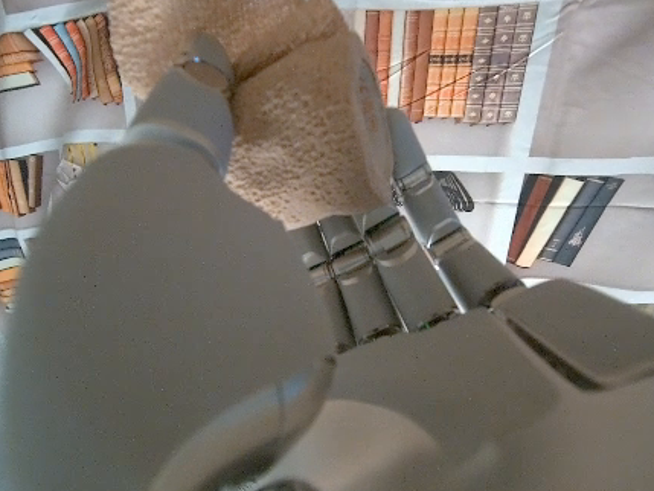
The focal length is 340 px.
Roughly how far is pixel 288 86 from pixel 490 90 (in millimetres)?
351

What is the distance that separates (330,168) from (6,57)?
2.171 ft

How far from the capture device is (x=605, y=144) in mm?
360

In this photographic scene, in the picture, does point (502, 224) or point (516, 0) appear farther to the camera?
point (502, 224)

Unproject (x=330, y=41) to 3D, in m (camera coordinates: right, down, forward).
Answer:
(0.001, -0.057, 0.104)

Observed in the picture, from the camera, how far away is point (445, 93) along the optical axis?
38.4 centimetres

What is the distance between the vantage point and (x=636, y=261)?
1.273 feet

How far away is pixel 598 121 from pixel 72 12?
2.214 ft

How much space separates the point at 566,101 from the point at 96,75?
0.591 meters

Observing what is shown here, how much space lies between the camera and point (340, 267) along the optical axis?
139 millimetres

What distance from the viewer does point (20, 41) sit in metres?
0.495

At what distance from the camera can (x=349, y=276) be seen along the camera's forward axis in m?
0.136

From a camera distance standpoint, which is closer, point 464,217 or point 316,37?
point 316,37

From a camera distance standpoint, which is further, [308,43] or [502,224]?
[502,224]

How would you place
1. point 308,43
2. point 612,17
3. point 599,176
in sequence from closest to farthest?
point 308,43 < point 612,17 < point 599,176

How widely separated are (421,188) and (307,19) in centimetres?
6.8

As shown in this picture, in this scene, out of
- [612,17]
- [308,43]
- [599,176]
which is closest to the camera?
[308,43]

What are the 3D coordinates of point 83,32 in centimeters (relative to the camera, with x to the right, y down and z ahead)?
(-34.4, -27.5, 48.5)

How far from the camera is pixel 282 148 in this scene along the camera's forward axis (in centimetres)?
10.6

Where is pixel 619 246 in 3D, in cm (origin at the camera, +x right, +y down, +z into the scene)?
(33.8, 0.1, 38.9)

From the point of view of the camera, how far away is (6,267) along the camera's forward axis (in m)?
0.717

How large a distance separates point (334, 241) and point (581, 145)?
0.367 m

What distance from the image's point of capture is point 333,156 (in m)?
0.104
